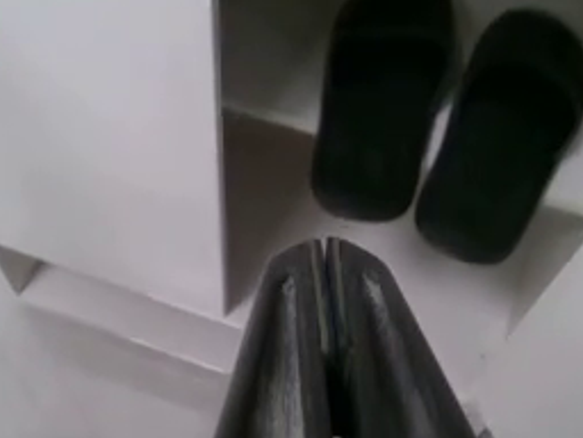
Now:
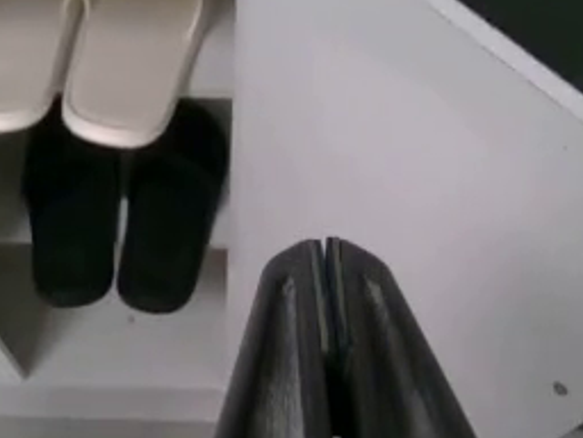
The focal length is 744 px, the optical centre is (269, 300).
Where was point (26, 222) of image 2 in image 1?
[308, 111]
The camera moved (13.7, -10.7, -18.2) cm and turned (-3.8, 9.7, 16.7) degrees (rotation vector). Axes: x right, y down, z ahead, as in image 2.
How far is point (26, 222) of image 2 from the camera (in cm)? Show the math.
In image 1: (308, 111)
Lens distortion: small
Corrected for the turn = (308, 111) rotated by (3.8, -9.7, -16.7) degrees = (118, 71)
Disparity in y = 71 - 222 = -151 px
Pixels from centre = 71 - 300 = -229 px
Depth = (focal length * move down - pixels from centre * move ahead) / disparity = (744 * (-10.7) - (-229) * (-18.2)) / (-151) = (-7960.8 - 4167.8) / (-151) = -12128.6 / (-151) = 80.3 cm
